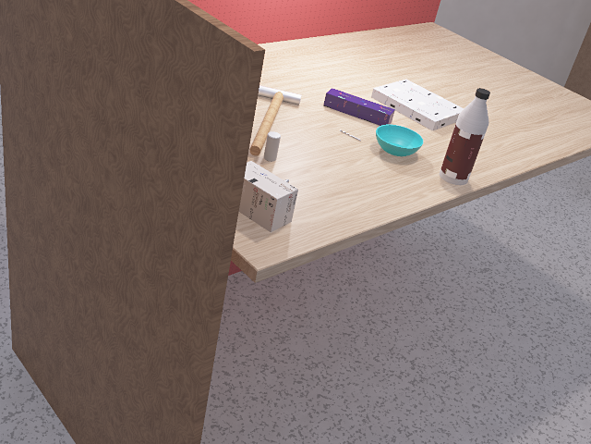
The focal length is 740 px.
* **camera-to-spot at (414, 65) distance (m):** 2.28
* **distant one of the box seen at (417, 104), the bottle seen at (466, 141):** box
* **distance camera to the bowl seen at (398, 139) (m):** 1.80
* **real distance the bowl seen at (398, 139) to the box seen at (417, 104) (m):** 0.21
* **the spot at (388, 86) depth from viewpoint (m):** 2.02
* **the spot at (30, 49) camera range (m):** 1.56
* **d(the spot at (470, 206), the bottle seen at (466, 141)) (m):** 1.88
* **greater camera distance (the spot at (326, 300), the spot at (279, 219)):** spot at (326, 300)
